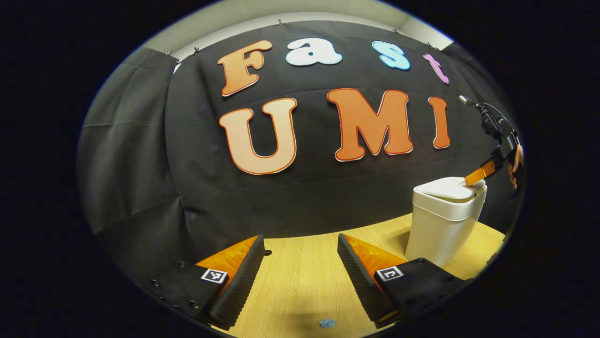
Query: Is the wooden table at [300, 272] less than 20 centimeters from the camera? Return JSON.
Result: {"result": false}
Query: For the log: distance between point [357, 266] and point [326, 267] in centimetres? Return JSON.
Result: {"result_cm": 39.6}
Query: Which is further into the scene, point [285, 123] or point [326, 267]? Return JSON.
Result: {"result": "point [285, 123]"}
